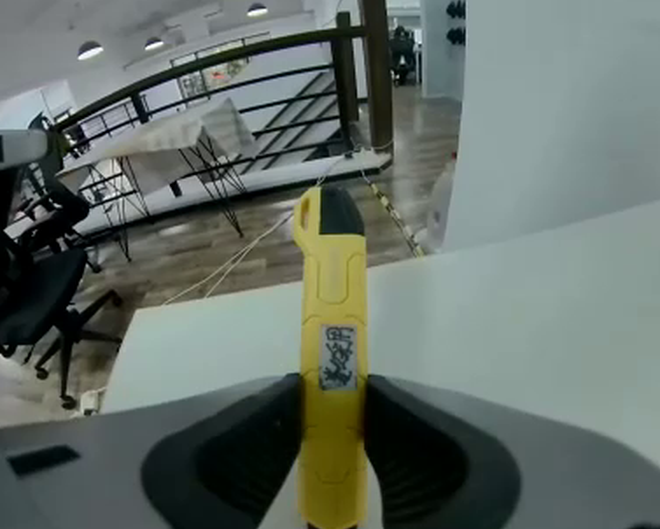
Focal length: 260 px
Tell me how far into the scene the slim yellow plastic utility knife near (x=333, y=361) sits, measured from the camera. It's roughly 4.0 inches from the lens.
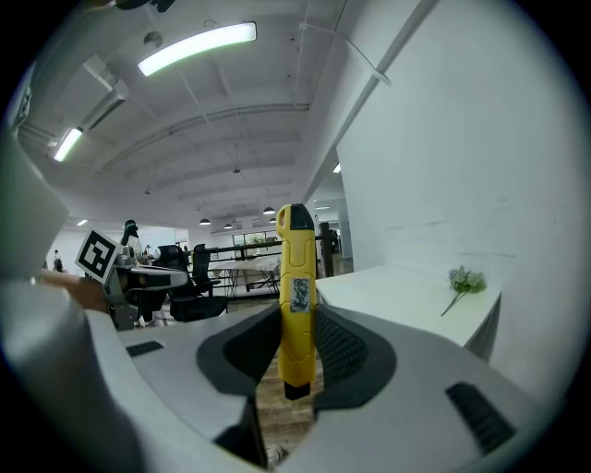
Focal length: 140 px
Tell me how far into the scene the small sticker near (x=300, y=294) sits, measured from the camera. It's roughly 4.0 inches from the lens.
